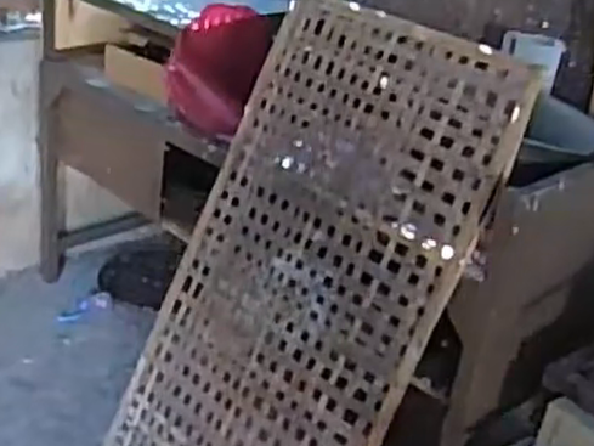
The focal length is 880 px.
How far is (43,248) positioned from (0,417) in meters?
0.577

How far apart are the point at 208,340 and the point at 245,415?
0.170 m

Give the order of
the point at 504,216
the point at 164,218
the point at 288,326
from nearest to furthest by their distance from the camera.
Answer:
1. the point at 504,216
2. the point at 288,326
3. the point at 164,218

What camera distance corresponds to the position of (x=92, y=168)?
2270 mm

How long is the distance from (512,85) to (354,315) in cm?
49.5

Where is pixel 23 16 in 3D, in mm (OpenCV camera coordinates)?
(-743, -562, 2344)

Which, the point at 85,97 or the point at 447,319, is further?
the point at 85,97

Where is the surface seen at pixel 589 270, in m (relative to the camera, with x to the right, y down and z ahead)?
(0.575, 0.092, 1.781)

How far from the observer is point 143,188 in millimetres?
2217

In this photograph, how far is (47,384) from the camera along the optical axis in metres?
2.152

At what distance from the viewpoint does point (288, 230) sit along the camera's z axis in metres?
1.723

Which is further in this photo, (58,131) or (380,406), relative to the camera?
(58,131)

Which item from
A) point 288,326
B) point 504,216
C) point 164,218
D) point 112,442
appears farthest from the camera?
point 164,218

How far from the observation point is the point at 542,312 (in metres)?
1.653

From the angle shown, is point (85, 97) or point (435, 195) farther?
point (85, 97)

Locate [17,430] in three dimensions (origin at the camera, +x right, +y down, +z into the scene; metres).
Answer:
(-0.651, 0.484, 2.033)

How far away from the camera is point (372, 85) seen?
163.0 centimetres

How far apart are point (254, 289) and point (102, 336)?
0.738 m

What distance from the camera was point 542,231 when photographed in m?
1.508

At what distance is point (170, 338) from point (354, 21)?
2.464ft

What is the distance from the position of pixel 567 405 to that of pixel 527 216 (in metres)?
0.326

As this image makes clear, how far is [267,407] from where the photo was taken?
1.711 metres

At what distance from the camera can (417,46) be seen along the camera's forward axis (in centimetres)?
159.0
